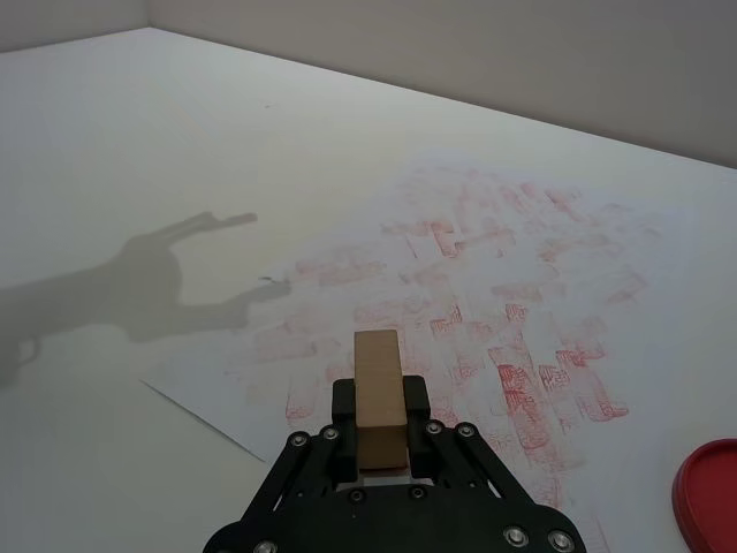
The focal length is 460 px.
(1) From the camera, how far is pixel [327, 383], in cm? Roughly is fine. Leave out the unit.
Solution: 21
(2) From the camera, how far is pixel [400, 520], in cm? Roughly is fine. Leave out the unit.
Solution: 10
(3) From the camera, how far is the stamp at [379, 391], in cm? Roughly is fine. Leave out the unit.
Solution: 16
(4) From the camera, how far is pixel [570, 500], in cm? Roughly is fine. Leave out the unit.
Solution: 17
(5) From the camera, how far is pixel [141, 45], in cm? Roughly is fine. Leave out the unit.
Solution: 65
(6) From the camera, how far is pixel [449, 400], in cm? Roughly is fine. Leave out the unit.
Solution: 20
